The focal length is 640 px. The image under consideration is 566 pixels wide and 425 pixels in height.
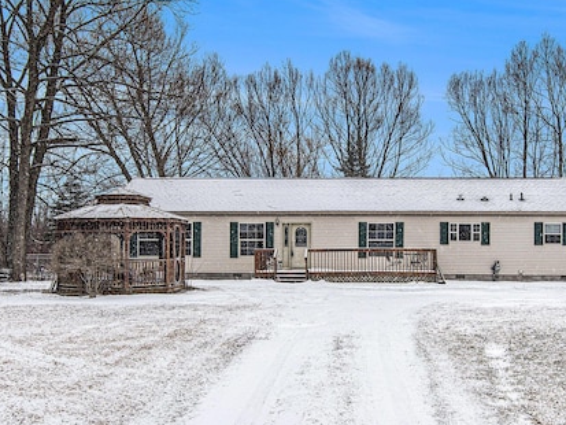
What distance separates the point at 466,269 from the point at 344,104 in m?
19.1

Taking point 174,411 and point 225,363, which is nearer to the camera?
point 174,411

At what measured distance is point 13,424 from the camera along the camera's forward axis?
6149mm

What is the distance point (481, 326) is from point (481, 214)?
13.8 metres

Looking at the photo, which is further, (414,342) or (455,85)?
(455,85)

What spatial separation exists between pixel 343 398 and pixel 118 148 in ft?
81.9

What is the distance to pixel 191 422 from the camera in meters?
6.22

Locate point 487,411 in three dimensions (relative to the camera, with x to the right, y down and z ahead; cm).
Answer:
(210, 205, 639)

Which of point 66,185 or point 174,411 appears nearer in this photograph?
point 174,411

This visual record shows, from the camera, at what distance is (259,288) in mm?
19848

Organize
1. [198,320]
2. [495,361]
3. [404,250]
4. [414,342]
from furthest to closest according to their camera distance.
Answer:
[404,250]
[198,320]
[414,342]
[495,361]

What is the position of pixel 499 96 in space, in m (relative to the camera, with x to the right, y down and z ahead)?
(13.45, -7.19, 39.35)

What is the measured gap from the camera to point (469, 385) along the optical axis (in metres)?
7.38

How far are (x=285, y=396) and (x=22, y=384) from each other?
306cm

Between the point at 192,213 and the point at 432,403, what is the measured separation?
19.2 meters

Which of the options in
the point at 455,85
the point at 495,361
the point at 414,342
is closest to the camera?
the point at 495,361

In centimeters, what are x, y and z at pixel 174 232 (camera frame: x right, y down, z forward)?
(-326, 61, 1973)

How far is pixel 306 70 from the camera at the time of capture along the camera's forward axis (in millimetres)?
41613

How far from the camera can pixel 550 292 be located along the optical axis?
1805 centimetres

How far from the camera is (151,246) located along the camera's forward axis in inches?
975

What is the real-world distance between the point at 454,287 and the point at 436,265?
2300 millimetres

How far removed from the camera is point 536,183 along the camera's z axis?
26.5 m

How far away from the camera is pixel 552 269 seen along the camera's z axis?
2419 cm
